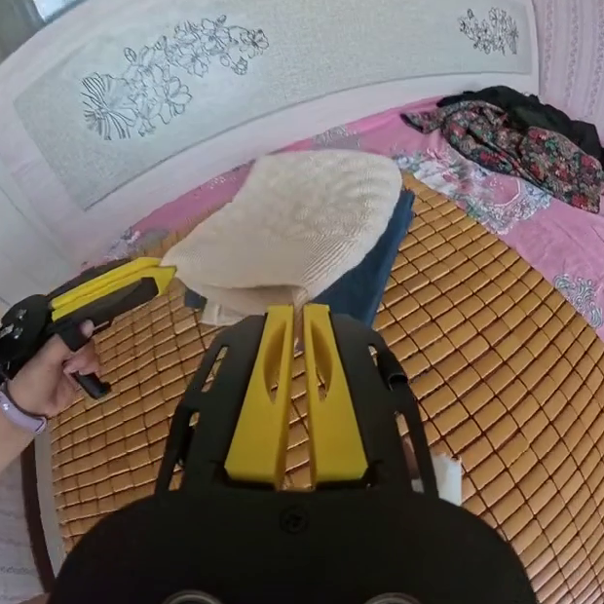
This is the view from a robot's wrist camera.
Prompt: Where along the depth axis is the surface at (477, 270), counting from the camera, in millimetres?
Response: ~328 mm

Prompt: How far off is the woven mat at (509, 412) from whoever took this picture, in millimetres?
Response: ~222 mm

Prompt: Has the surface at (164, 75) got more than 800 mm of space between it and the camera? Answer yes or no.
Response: no

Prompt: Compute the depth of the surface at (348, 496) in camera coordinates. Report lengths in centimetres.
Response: ~4.8 cm

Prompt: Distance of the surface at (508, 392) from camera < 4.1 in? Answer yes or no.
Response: no

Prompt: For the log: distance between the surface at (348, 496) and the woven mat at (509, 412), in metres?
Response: ~0.279 m

